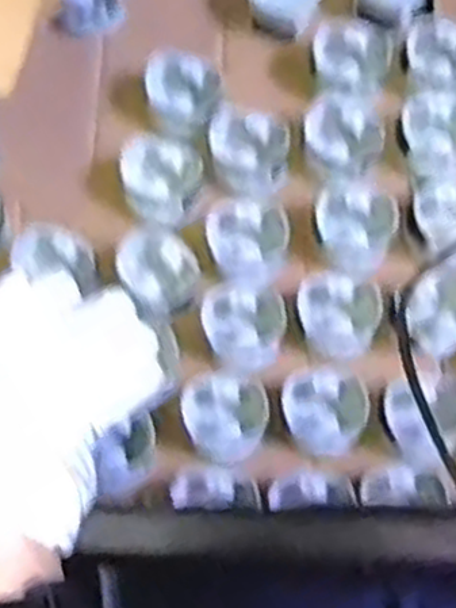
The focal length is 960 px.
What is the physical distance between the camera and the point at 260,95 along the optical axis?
1.005m

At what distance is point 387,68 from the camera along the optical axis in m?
0.987

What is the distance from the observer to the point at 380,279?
90.7 centimetres

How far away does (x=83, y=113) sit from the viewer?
3.388 feet

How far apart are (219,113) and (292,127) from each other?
7.3cm

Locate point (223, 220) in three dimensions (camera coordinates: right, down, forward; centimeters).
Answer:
(-0.4, -7.7, 92.8)

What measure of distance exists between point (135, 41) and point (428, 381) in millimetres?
463

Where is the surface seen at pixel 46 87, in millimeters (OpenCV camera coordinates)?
(-186, -218, 1026)

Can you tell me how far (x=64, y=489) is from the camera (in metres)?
0.443

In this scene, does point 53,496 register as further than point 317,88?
No

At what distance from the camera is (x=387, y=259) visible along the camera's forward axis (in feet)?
3.004

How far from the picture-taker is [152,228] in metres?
0.922

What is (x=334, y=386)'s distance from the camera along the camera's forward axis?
2.850 ft

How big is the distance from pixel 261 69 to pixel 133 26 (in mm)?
140

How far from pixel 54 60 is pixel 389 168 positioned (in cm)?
35.9

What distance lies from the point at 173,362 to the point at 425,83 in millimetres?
379

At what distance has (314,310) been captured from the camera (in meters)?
0.899

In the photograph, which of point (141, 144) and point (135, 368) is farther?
point (141, 144)

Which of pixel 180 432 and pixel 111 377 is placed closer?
pixel 111 377

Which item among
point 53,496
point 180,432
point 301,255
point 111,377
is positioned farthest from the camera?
point 301,255

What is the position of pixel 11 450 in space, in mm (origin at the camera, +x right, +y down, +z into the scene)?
(-98, 66, 431)

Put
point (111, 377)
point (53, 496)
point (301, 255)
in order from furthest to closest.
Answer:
point (301, 255) → point (111, 377) → point (53, 496)

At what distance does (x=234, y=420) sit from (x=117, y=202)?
25.0 cm
